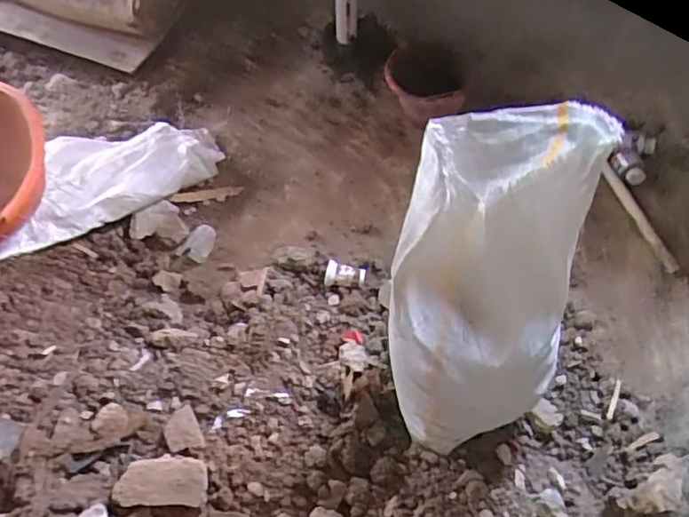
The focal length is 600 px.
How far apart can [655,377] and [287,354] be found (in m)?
0.676

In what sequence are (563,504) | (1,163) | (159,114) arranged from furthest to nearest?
(159,114) > (1,163) > (563,504)

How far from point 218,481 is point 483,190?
65.6cm

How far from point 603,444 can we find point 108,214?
1060mm

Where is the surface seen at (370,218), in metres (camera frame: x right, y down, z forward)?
(0.059, -0.090, 1.371)

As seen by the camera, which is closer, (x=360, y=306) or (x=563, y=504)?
(x=563, y=504)

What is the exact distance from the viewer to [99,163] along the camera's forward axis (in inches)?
50.37

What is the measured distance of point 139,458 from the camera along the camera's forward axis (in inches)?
41.35

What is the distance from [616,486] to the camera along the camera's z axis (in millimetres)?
1001

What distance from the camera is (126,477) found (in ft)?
3.283

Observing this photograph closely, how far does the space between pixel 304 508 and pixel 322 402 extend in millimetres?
184

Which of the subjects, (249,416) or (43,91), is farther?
(43,91)

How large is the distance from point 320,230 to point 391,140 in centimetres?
28.4

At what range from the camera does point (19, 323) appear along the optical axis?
1130 mm

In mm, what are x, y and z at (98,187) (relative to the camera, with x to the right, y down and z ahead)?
(-522, -150, 1286)

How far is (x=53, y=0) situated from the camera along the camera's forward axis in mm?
1420

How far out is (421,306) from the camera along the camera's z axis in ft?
2.792

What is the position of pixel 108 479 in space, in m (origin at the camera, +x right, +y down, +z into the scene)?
(-0.410, 0.383, 1.050)

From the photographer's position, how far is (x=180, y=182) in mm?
1356

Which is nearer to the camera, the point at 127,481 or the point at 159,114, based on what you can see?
the point at 127,481

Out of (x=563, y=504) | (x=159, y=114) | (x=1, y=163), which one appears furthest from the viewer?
(x=159, y=114)

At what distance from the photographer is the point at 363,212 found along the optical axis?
136.3 centimetres

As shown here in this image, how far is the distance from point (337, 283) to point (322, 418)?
10.79 inches
